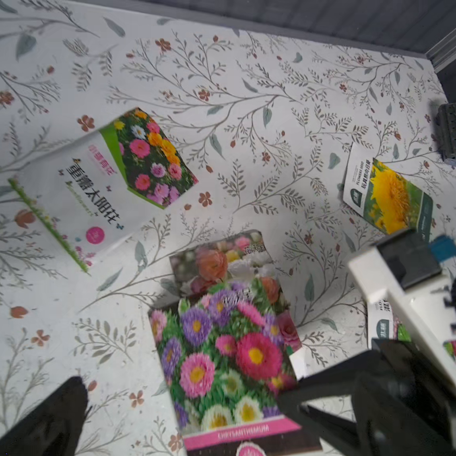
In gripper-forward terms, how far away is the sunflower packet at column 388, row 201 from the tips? Around 33 centimetres forward.
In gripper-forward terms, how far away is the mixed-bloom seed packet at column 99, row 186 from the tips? Around 20 centimetres forward.
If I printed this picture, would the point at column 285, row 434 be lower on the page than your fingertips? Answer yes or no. Yes.
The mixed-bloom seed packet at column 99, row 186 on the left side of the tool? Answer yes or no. Yes.
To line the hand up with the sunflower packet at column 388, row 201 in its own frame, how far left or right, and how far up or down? Shift 27 centimetres right and 5 centimetres down.
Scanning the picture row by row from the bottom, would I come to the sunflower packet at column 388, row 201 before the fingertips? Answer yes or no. No.
